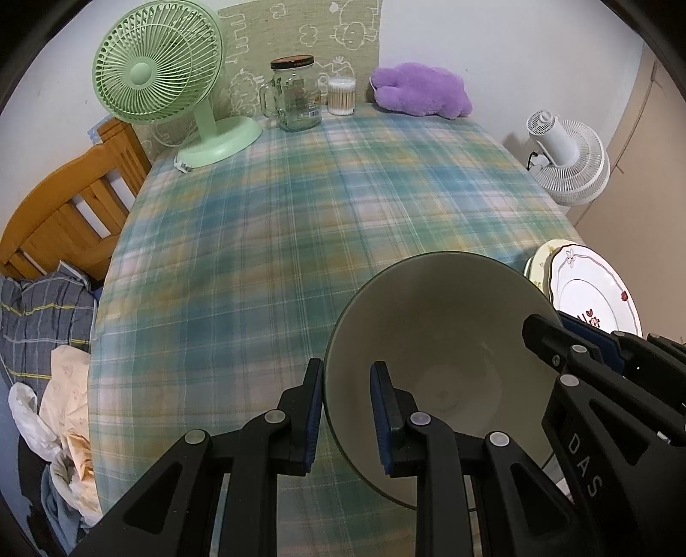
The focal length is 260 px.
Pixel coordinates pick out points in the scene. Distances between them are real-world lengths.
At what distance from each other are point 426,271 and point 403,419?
8.3 centimetres

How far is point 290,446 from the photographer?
0.220 ft

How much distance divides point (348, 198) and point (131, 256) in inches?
11.97

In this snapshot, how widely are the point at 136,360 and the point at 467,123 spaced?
0.709 meters

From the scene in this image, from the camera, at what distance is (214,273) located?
0.252 meters

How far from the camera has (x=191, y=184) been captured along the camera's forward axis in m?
0.334

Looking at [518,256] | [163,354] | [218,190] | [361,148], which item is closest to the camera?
[163,354]

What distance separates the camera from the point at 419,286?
0.136 m

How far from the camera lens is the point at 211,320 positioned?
22.7 cm

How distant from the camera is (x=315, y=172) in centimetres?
33.0

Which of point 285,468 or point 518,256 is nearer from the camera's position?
point 285,468

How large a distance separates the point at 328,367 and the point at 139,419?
220mm

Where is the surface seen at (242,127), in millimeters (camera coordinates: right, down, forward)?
(-191, -316, 384)

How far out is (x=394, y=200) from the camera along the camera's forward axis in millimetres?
301

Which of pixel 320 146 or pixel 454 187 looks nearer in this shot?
pixel 454 187

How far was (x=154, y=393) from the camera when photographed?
18.9 centimetres

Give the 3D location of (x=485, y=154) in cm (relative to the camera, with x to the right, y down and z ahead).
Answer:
(25.3, -26.1, 37.6)
